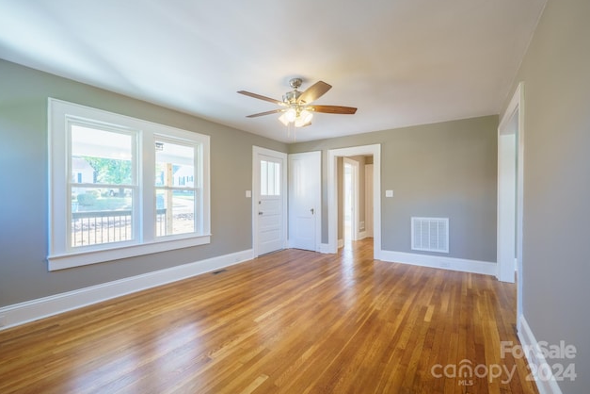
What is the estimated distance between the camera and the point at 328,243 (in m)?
5.47

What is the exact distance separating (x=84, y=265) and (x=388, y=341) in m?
3.33

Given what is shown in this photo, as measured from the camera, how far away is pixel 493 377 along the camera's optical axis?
171cm

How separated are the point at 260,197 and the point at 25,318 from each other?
3.58 m

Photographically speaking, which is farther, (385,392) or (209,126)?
(209,126)

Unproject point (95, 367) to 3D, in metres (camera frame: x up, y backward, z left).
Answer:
(-1.25, -1.85, 1.47)

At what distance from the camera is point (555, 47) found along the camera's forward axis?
147cm

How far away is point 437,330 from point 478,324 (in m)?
0.46

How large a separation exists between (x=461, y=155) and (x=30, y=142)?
5.65 metres

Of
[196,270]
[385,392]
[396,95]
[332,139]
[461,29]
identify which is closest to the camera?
[385,392]

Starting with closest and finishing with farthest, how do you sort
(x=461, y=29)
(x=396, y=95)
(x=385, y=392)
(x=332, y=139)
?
(x=385, y=392)
(x=461, y=29)
(x=396, y=95)
(x=332, y=139)

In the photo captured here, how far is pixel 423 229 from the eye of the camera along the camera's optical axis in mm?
4431

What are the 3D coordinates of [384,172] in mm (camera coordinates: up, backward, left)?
(465, -4788, -1727)

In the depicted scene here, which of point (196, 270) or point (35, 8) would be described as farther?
point (196, 270)

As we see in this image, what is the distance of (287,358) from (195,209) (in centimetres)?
289

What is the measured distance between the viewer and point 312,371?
1.78m

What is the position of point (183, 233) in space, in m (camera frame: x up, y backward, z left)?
(-0.57, -3.92, 1.75)

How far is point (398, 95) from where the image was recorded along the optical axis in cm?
314

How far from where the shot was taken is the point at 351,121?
4178 mm

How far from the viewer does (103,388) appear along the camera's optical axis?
1.63 m

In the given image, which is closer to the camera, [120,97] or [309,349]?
[309,349]

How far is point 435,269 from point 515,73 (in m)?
3.03

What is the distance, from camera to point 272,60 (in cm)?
233
